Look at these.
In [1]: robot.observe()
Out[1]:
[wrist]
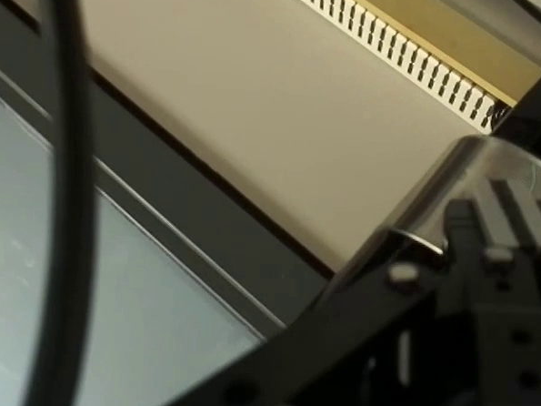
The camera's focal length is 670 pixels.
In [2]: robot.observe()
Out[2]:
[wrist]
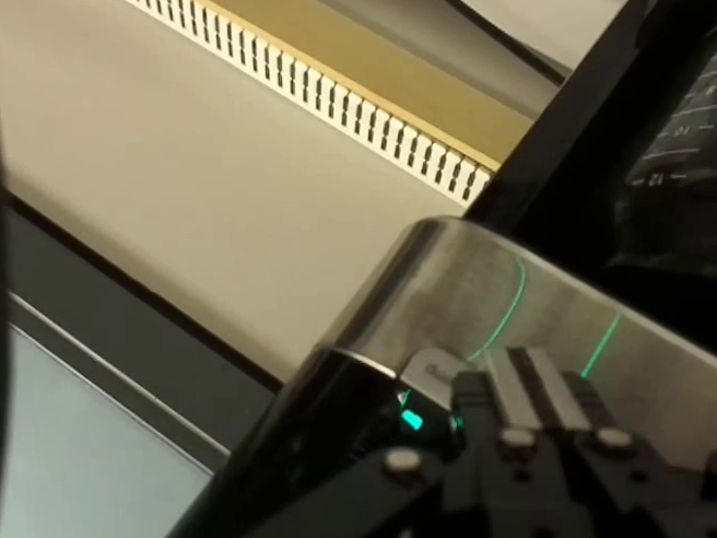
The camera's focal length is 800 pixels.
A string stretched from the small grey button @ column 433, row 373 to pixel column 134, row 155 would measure 56.6 cm.
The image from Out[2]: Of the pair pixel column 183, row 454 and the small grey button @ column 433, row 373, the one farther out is pixel column 183, row 454.
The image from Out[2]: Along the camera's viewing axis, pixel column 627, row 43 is 29.7 cm out.
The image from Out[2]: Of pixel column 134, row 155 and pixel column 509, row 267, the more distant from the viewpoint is pixel column 134, row 155.
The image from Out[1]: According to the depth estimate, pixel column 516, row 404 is 8.2 cm from the camera.
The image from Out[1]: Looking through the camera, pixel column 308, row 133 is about 65.8 cm away.
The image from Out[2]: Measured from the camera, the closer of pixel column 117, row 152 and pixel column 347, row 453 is pixel column 347, row 453.
